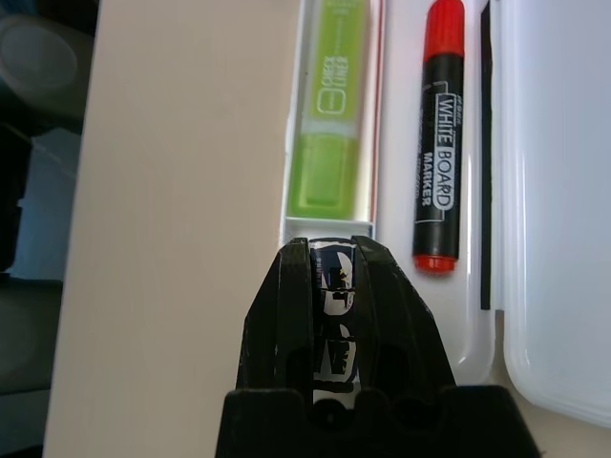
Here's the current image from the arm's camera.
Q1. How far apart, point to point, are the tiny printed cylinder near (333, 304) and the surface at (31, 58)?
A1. 357 mm

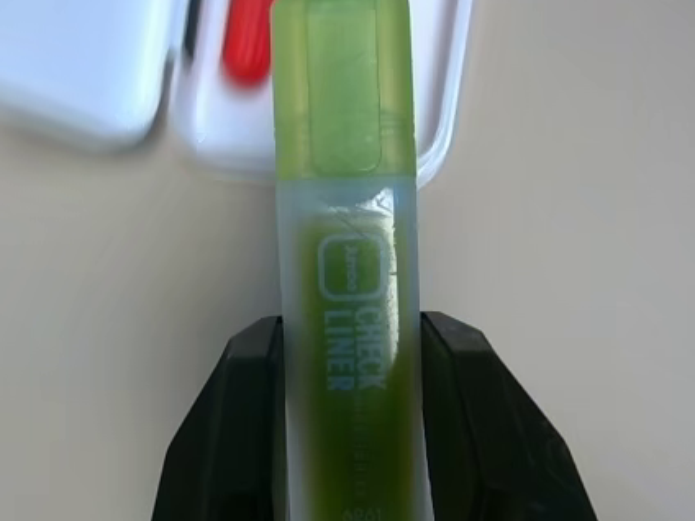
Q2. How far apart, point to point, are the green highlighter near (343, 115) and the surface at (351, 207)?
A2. 16 mm

